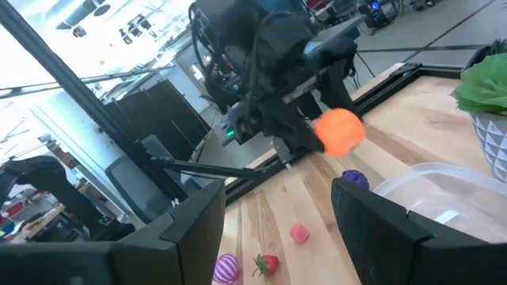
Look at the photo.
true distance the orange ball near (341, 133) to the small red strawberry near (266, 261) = 27.4 cm
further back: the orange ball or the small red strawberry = The small red strawberry
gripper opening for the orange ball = 4.5 cm
